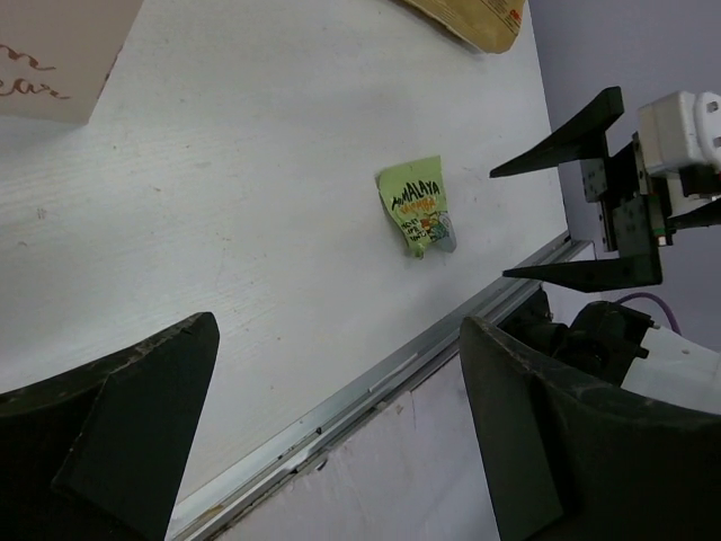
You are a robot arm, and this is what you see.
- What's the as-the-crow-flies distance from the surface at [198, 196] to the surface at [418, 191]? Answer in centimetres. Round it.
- 23cm
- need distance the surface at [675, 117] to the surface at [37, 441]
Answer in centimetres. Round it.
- 30cm
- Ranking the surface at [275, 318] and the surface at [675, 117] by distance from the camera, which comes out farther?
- The surface at [275, 318]
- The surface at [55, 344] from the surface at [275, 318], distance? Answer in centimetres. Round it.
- 15cm
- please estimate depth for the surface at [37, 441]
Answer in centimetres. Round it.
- 7cm
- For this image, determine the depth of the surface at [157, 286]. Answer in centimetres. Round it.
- 29cm
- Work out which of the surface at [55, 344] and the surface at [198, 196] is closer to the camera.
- The surface at [55, 344]
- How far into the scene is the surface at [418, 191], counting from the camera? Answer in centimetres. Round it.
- 45cm
